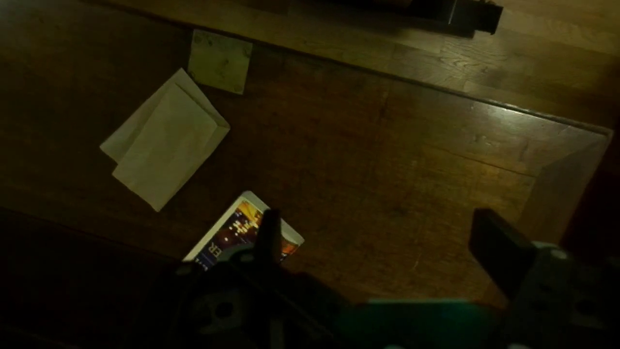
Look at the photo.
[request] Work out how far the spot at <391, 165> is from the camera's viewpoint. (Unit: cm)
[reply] About 46.5cm.
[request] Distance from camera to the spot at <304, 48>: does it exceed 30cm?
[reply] Yes.
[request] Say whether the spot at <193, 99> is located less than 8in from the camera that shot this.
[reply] No.
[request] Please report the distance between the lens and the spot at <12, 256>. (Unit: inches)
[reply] About 22.6in.
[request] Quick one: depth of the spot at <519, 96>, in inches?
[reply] About 16.8in.
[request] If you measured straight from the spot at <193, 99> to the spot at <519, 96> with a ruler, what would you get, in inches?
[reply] About 16.2in.
